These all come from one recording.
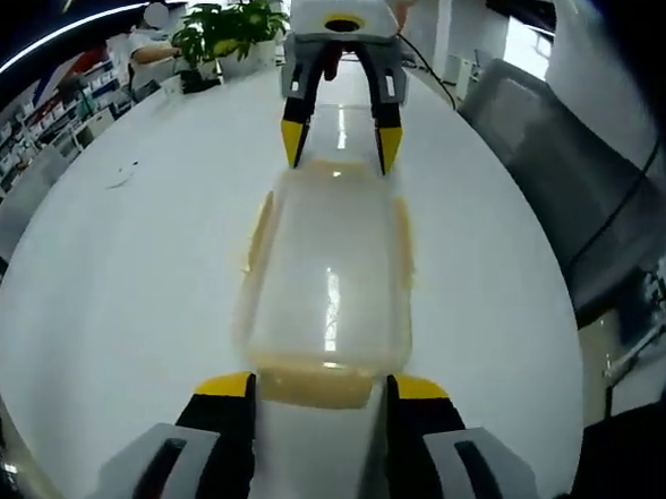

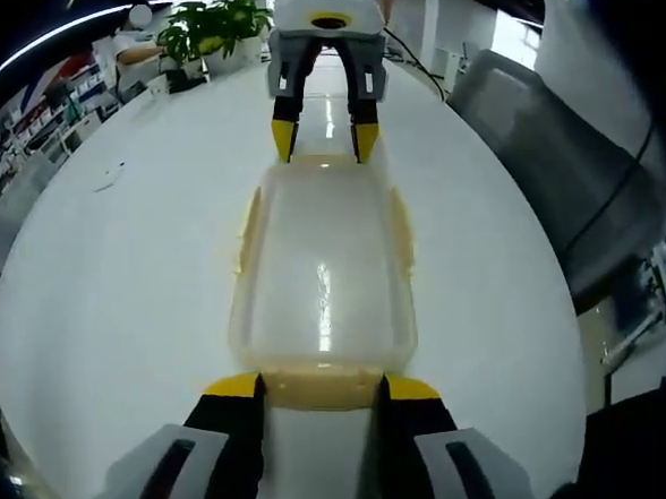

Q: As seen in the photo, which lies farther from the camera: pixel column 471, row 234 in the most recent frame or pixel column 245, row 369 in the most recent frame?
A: Of pixel column 471, row 234 in the most recent frame and pixel column 245, row 369 in the most recent frame, the more distant from the viewpoint is pixel column 471, row 234 in the most recent frame.
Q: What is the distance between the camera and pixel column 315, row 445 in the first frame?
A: Pixel column 315, row 445 in the first frame lies at roughly 4.0 inches from the camera.
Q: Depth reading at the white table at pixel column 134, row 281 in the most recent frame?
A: The estimated depth of the white table at pixel column 134, row 281 in the most recent frame from the camera is 5.9 inches.
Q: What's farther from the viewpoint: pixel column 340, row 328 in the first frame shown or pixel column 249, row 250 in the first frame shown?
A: From the camera's viewpoint, the farther of pixel column 340, row 328 in the first frame shown and pixel column 249, row 250 in the first frame shown is pixel column 249, row 250 in the first frame shown.
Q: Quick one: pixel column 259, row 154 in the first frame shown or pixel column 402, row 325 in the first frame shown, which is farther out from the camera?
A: Of pixel column 402, row 325 in the first frame shown and pixel column 259, row 154 in the first frame shown, the one sitting further away is pixel column 259, row 154 in the first frame shown.
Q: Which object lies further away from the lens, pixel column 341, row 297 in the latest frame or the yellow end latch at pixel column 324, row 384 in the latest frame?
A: As for pixel column 341, row 297 in the latest frame and the yellow end latch at pixel column 324, row 384 in the latest frame, the farther away is pixel column 341, row 297 in the latest frame.
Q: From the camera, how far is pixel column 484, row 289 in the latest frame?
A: Pixel column 484, row 289 in the latest frame appears at a camera distance of 6.1 inches.
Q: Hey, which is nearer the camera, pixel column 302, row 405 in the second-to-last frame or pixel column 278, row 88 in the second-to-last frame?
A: Between pixel column 302, row 405 in the second-to-last frame and pixel column 278, row 88 in the second-to-last frame, the lens is nearest to pixel column 302, row 405 in the second-to-last frame.
